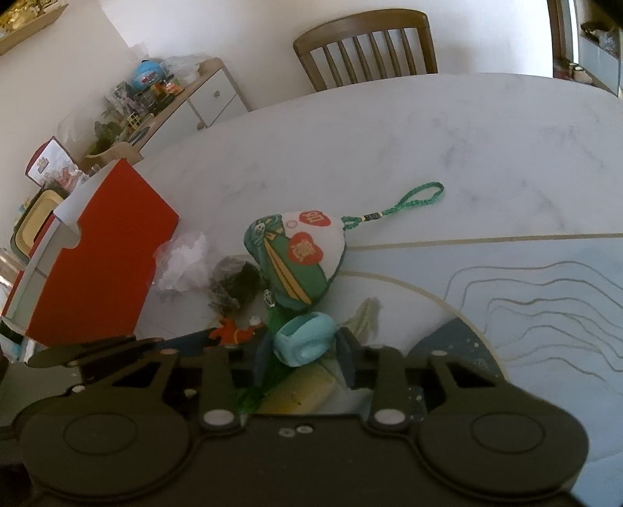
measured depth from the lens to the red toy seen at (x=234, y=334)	17.2 cm
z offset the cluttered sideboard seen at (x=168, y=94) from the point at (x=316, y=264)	62.6 cm
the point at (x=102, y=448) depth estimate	3.8 cm
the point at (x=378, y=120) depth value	28.3 cm
